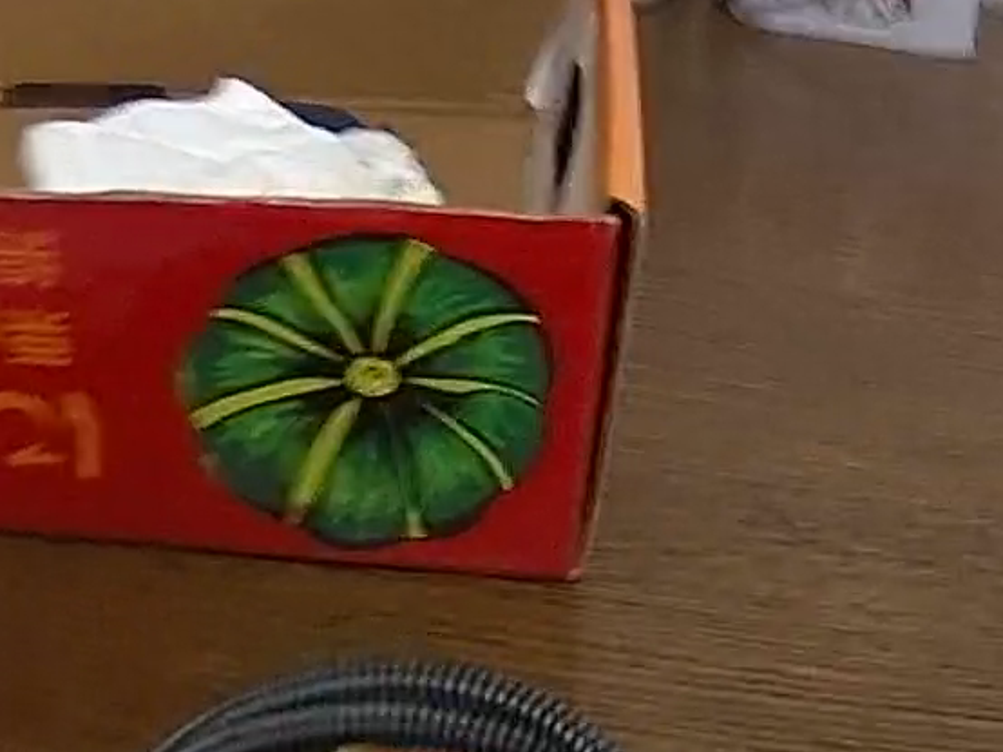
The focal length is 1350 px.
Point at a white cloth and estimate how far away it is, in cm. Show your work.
Position in the image: (230, 140)
Edge pixels: (24, 132), (404, 143)
Apparent span = √((404 - 24)² + (143 - 132)²) = 380 px
True span ≈ 8.5 cm
Depth = focal length × true span / apparent span = 1350 × 8.5 / 380 = 30.2 cm
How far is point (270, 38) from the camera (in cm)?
40.3
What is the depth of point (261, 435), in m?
0.219
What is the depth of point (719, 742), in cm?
20.8
